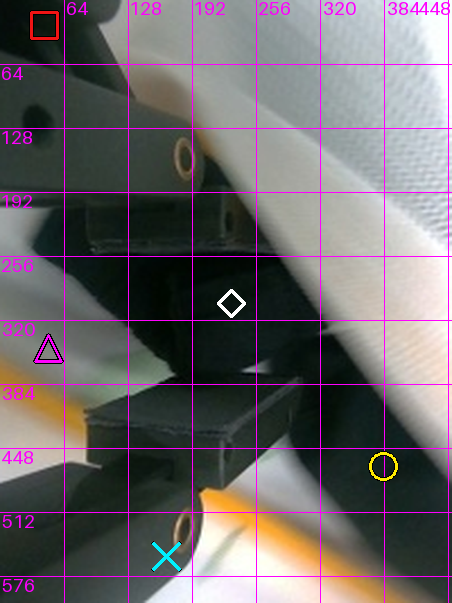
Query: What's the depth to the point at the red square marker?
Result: ~5.9 cm
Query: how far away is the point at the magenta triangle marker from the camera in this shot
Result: ~11.8 cm
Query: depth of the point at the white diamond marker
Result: ~10.5 cm
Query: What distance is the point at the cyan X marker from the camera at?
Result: ~7.0 cm
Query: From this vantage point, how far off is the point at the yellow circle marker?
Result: ~13.4 cm
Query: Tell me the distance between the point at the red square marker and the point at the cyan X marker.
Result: ~7.2 cm
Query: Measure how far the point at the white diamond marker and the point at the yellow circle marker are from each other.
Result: ~6.7 cm
